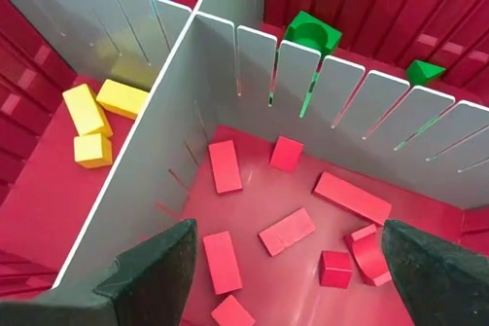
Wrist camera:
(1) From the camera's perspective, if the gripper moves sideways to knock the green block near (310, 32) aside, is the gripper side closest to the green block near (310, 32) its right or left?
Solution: right
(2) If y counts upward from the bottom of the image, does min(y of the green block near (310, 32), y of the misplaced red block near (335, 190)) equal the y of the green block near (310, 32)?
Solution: no
